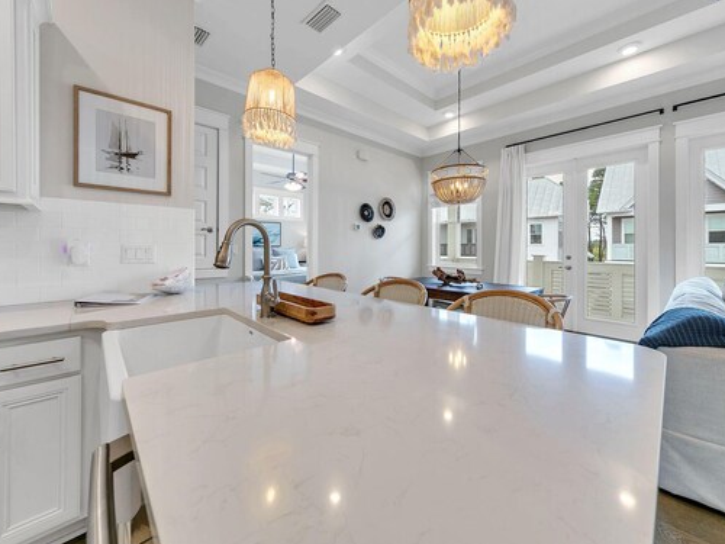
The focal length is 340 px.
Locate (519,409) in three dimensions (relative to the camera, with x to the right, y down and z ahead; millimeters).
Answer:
(263, 228, 567)

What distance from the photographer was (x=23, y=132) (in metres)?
1.44

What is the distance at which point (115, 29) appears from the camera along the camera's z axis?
1.86m

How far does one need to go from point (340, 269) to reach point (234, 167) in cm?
179

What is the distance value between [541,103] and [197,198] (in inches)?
149

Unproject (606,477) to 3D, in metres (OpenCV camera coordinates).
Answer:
(0.28, 0.24, 0.39)

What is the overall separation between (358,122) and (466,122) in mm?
1448

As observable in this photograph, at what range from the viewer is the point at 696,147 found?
316 centimetres

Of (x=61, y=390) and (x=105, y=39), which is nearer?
(x=61, y=390)

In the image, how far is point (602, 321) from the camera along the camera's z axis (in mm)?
3834

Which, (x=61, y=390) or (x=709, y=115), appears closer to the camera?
(x=61, y=390)

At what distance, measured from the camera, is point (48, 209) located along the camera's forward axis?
5.64ft

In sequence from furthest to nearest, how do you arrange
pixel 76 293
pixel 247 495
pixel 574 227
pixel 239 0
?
pixel 574 227, pixel 239 0, pixel 76 293, pixel 247 495

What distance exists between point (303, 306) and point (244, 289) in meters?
0.92

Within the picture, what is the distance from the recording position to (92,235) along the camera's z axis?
6.02 ft

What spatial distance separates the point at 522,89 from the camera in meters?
3.77

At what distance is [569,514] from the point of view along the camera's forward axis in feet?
1.12

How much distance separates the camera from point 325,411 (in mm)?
564

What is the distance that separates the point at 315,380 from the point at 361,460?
0.27 m

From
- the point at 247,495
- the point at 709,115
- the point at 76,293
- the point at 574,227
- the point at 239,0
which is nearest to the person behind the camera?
the point at 247,495

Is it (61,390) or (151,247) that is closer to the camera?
(61,390)

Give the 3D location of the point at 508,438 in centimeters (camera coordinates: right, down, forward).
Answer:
(21, 23, 48)

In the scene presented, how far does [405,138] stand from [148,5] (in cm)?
350
